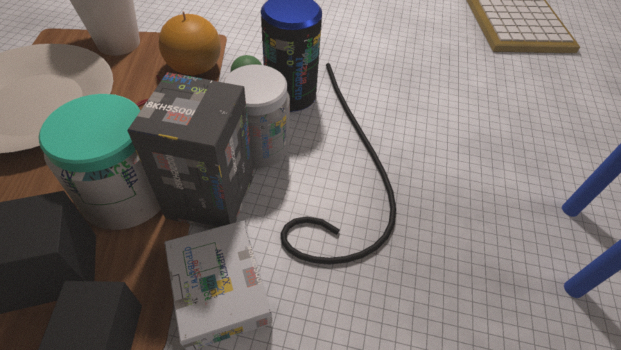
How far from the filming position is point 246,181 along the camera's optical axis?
419 mm

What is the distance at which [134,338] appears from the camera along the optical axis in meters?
0.338

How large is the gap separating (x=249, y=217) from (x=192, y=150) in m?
0.124

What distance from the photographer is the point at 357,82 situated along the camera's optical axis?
0.557 meters

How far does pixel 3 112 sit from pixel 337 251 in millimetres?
420

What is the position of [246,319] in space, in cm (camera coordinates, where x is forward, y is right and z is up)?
(32.4, -5.1, -11.3)

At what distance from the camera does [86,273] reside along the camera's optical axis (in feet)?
1.150

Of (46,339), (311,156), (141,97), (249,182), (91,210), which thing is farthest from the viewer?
(141,97)

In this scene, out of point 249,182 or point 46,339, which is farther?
point 249,182

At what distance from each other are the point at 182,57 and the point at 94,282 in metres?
0.292

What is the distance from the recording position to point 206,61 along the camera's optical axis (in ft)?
1.683

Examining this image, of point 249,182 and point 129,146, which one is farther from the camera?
point 249,182

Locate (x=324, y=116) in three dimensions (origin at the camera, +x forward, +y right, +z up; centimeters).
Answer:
(51.3, 1.8, 7.3)

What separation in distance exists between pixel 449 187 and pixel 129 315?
1.103 ft

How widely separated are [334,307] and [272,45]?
27.5 cm

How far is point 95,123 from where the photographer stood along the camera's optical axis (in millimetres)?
345

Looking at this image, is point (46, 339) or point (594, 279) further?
point (594, 279)

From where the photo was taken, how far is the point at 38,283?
325 mm

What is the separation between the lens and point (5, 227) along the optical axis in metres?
0.312

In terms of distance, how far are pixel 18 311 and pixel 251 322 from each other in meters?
0.199

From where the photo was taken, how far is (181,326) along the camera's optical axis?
0.318 m

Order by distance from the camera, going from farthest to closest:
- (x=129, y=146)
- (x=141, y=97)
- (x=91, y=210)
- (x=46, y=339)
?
1. (x=141, y=97)
2. (x=91, y=210)
3. (x=129, y=146)
4. (x=46, y=339)

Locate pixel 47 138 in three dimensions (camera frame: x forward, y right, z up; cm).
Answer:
(33.2, -21.2, 2.9)
